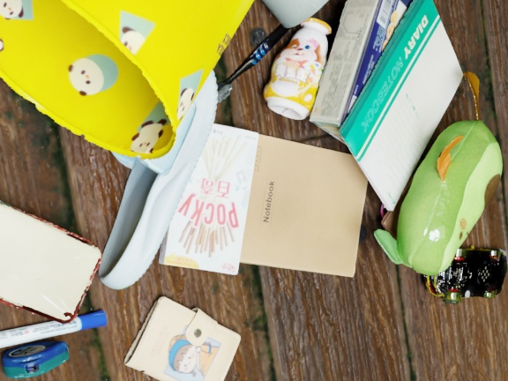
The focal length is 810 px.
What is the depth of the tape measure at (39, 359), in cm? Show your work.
Endpoints: (2, 367), (68, 352)
True span: about 6.5 cm
Span in the image = sqrt((68 - 2)^2 + (367 - 352)^2) = 68 px
Depth = focal length * true span / span in the image = 810 * 6.5 / 68 = 77.4 cm
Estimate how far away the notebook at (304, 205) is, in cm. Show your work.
Endpoints: (315, 146), (297, 270)
True span: about 14.5 cm
Span in the image = sqrt((315 - 297)^2 + (270 - 146)^2) = 125 px
Depth = focal length * true span / span in the image = 810 * 14.5 / 125 = 94.0 cm
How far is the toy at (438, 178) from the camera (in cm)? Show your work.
Endpoints: (478, 83), (383, 251)
True span: about 22.4 cm
Span in the image = sqrt((478 - 383)^2 + (251 - 83)^2) = 193 px
Depth = focal length * true span / span in the image = 810 * 22.4 / 193 = 94.0 cm
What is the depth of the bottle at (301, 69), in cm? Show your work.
Endpoints: (315, 18), (282, 116)
True span: about 11.5 cm
Span in the image = sqrt((315 - 282)^2 + (116 - 18)^2) = 103 px
Depth = focal length * true span / span in the image = 810 * 11.5 / 103 = 90.4 cm
